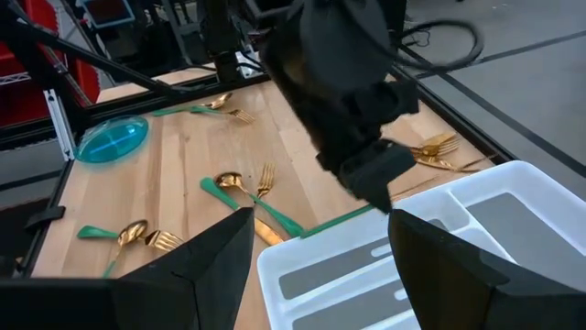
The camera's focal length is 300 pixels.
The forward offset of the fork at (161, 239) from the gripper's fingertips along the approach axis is 26.6cm.
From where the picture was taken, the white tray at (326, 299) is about 34.9cm away.
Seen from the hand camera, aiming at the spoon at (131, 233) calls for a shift down.
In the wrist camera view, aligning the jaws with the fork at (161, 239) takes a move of 20.2cm left and 19.3cm down.
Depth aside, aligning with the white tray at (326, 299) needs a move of 2.8cm right and 21.3cm down.
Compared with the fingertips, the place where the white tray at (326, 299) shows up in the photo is lower.
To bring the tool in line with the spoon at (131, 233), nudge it left.
